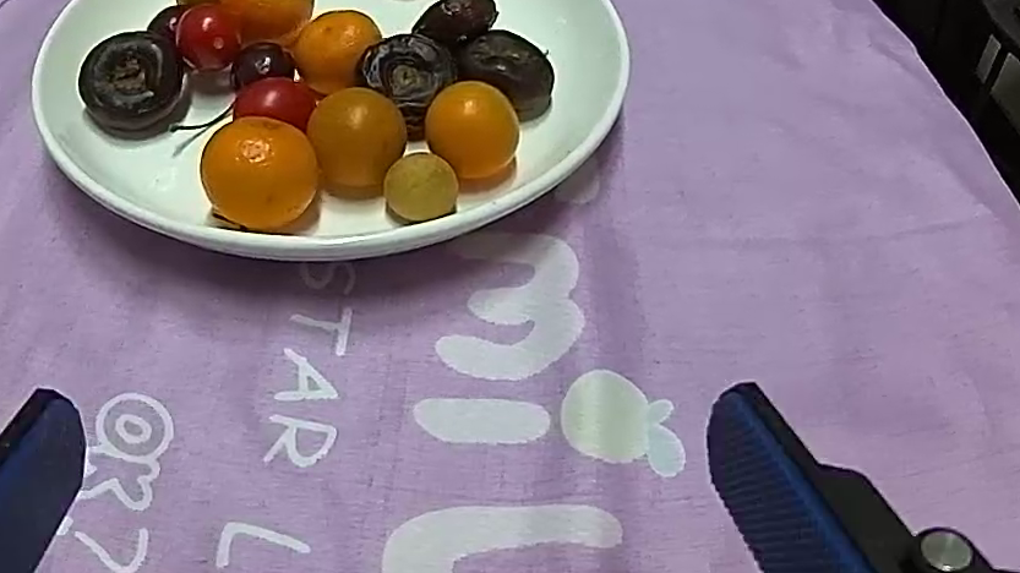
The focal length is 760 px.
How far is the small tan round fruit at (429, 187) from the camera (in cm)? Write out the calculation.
Physical size ≈ 2.6 cm
Edges: (383, 187), (458, 187)
Size in pixels = 458 - 383 = 75 px
Distance from the camera = focal length * physical size / size in pixels = 760 * 2.6 / 75 = 26.3 cm
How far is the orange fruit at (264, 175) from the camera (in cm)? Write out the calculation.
Physical size ≈ 4.0 cm
Edges: (201, 175), (318, 175)
Size in pixels = 318 - 201 = 117 px
Distance from the camera = focal length * physical size / size in pixels = 760 * 4.0 / 117 = 26.0 cm
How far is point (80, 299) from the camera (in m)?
0.254
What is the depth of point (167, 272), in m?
0.263
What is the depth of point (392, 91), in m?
0.289
